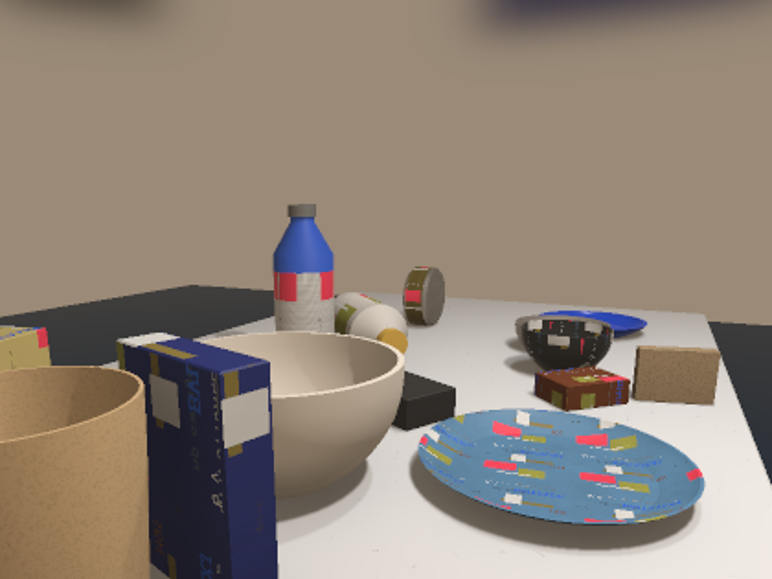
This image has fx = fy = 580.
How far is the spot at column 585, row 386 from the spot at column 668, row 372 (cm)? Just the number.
8
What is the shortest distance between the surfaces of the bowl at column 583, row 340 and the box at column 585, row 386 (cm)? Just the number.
2
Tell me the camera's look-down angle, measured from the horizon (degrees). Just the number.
8
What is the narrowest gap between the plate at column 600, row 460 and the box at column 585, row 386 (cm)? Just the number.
5
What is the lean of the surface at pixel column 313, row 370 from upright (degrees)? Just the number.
16
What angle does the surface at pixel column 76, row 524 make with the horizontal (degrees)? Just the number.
87
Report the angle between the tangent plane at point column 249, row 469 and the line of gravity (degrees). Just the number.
0
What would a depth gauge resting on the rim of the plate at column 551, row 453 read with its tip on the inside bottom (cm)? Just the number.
1
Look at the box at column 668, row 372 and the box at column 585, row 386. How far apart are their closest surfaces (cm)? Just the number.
1
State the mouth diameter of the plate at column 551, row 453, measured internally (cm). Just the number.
16
